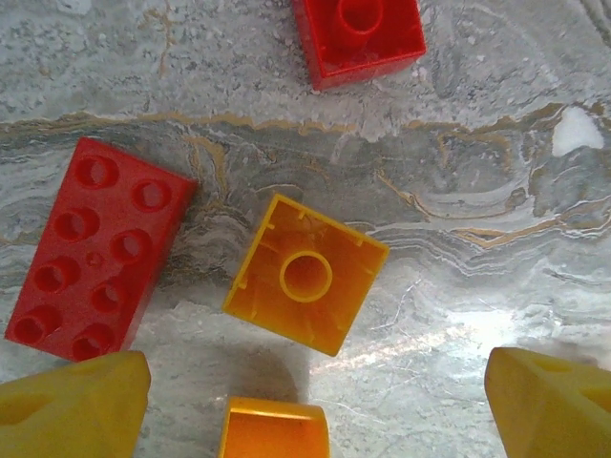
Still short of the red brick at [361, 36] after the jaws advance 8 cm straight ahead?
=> nope
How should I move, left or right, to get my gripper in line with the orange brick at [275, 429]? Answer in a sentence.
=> From the hand's current position, the orange brick at [275, 429] is to the left.
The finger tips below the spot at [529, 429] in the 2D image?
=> Nope.
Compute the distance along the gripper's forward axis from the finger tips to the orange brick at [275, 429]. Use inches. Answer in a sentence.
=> The forward offset of the orange brick at [275, 429] from the gripper's fingertips along the tool axis is 0.3 in.
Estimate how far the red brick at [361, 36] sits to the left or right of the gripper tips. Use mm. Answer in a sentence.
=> I need to move sideways to line up with the red brick at [361, 36], and the move is 12 mm to the right.
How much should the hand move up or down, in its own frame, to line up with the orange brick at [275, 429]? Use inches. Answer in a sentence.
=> The gripper's vertical error to the orange brick at [275, 429], expressed in its own frame, is 1.3 in down.
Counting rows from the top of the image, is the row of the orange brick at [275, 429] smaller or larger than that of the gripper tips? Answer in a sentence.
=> The row number is larger for the orange brick at [275, 429].
